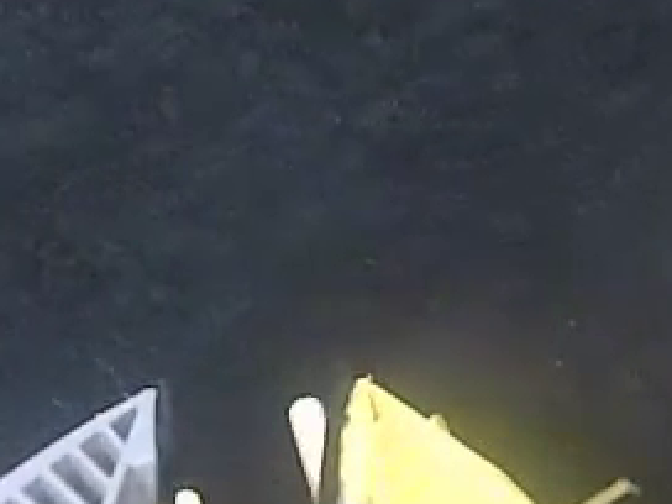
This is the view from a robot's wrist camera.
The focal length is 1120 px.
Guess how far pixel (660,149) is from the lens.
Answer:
~20.9 cm.
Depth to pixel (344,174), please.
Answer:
~19.5 cm.
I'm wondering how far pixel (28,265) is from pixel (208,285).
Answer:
~3.0 cm.
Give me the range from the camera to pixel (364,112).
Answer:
~19.8 cm.
